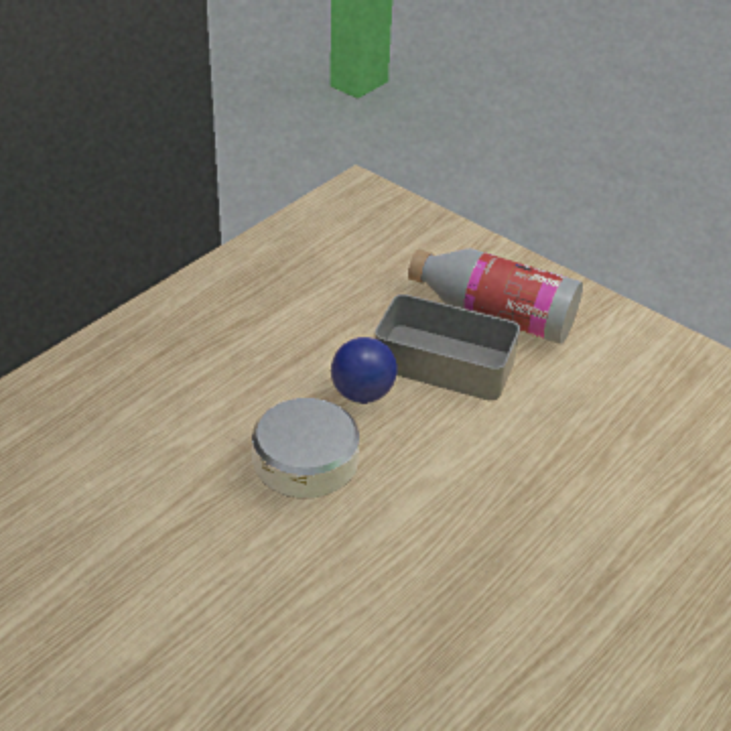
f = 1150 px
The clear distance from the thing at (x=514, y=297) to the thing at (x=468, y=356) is 0.015 m.
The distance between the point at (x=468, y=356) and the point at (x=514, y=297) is 0.066 m.
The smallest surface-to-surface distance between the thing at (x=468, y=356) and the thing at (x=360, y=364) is 0.006 m.
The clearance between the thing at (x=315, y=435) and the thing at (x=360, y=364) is 0.022 m.
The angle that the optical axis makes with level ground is 42°.
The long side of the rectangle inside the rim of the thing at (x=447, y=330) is 0.113 m.
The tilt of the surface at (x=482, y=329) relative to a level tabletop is 90°.
